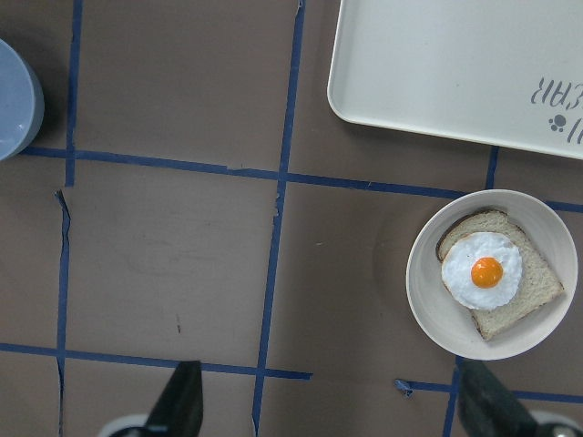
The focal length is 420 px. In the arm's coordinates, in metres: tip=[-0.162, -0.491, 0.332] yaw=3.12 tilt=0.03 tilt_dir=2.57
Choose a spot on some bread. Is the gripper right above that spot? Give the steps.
Bread: at (539, 287)
Spot straight below the gripper: (298, 234)
Offset right in the image ≈ 0.278 m
Offset up in the image ≈ -0.062 m
Image right, in the arm's axes = (cos(yaw), sin(yaw)) = (cos(3.12), sin(3.12)) = (-1.000, 0.022)
Image up, in the arm's axes = (-sin(yaw), cos(yaw)) = (-0.022, -1.000)
Move = offset right * image right + offset up * image up = 0.278 * (-1.000, 0.022) + (-0.062) * (-0.022, -1.000) = (-0.277, 0.068) m
Goal = tip + move = (-0.162, -0.491) + (-0.277, 0.068) = (-0.439, -0.423) m
Length of the move = sqrt((-0.277)^2 + 0.068^2) = 0.285 m
Lined up (within 0.02 m)? 0.285 >= 0.02, so no
